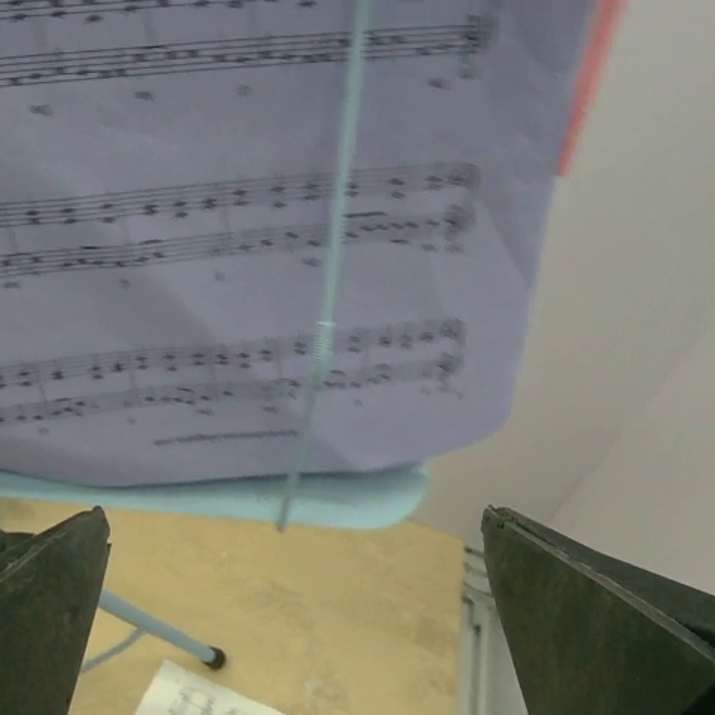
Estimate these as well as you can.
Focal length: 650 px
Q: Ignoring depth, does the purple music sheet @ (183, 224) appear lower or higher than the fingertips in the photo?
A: higher
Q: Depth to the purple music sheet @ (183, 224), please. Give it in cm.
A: 19 centimetres
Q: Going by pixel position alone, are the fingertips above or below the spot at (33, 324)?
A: below
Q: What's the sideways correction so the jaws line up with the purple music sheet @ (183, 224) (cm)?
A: left 3 centimetres
